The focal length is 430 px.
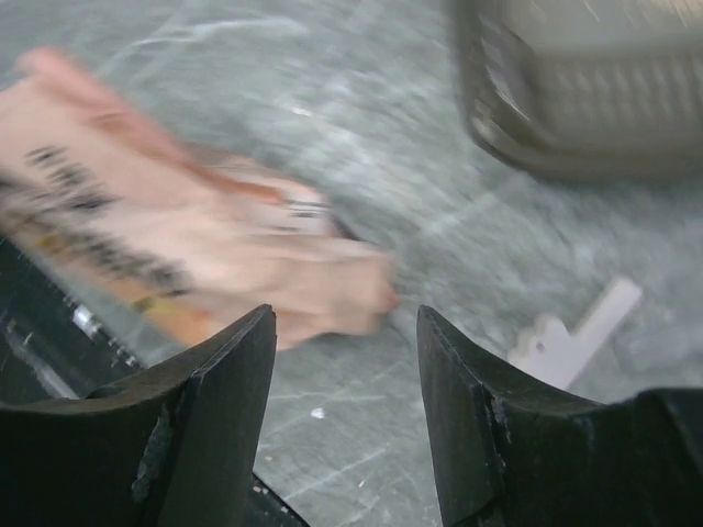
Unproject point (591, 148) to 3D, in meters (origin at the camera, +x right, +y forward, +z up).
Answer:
(0.132, 0.243, 0.064)

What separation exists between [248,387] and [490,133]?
216 mm

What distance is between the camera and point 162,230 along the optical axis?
0.185m

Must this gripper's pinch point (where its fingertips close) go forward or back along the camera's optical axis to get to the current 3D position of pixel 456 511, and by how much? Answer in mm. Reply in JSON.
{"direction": "back", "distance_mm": 61}

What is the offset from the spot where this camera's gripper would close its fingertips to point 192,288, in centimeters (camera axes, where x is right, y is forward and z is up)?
(-6.8, 4.0, 0.7)

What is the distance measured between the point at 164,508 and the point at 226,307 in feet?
0.432

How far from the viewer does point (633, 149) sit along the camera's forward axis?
0.781 feet

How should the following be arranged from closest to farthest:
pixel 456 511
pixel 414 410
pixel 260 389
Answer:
1. pixel 456 511
2. pixel 260 389
3. pixel 414 410

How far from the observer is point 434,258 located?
33.0cm

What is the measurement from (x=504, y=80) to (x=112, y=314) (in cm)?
36.2

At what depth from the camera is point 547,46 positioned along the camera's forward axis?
254 millimetres

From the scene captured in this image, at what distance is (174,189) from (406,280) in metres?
0.175

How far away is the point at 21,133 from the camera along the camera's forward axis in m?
0.248

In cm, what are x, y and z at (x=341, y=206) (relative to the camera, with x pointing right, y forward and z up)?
(-1.5, 34.6, 4.3)

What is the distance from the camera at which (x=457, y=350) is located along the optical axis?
0.331 feet

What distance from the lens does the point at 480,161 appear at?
32.7cm

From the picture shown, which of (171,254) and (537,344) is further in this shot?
(537,344)

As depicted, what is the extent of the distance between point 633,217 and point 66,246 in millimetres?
348

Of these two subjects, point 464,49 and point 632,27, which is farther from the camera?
point 632,27

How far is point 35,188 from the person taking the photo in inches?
8.94

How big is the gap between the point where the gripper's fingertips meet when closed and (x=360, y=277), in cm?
2.0

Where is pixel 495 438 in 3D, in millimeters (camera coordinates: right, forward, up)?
(20, 62, -26)

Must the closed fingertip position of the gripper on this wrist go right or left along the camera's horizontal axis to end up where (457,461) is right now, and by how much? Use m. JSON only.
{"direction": "right", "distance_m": 0.025}

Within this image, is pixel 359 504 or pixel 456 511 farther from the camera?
pixel 359 504

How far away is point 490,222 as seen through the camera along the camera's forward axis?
0.323 m

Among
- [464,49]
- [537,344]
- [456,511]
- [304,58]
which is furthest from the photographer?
[304,58]

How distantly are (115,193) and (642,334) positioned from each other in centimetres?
35.4
